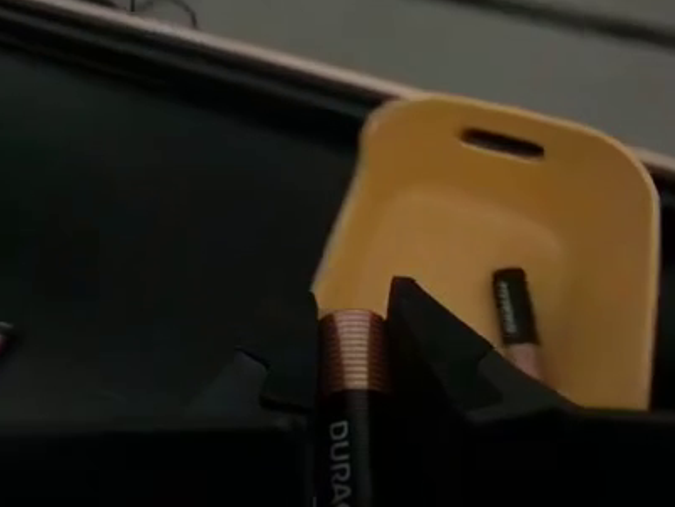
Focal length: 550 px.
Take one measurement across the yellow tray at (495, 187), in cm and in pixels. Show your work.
True span ≈ 10.8 cm
Edges: (351, 190), (655, 289)
Span in the image = √((655 - 351)² + (289 - 190)²) = 320 px
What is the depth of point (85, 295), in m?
0.253
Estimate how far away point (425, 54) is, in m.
1.337
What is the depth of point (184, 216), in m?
0.268
